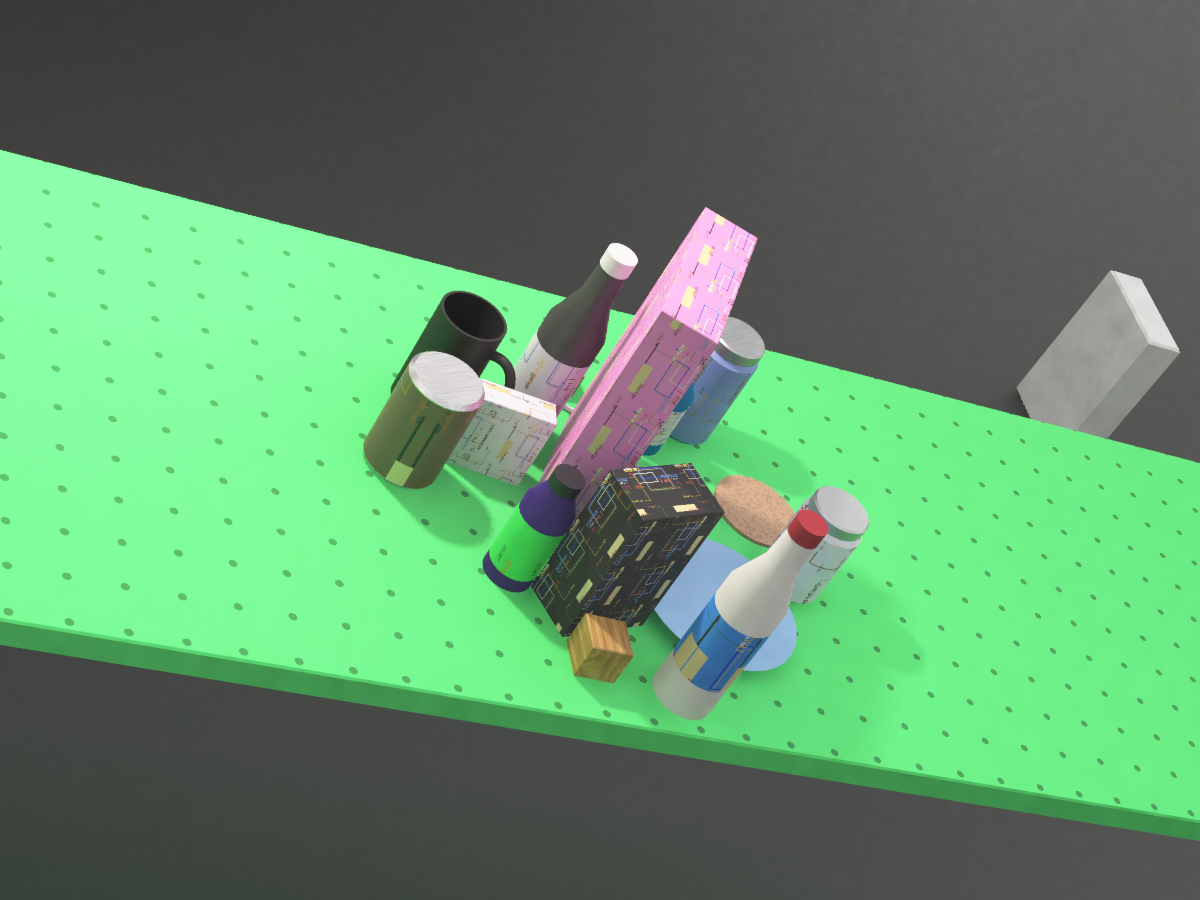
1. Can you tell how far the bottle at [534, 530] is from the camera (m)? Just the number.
2.04
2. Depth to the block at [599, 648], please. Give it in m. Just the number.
2.03
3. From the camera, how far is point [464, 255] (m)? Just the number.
3.53
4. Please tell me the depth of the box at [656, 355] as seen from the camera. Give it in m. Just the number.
2.01
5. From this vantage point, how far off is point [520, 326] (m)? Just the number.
2.38
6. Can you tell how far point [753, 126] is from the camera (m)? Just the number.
4.27
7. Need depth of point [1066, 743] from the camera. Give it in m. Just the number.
2.32
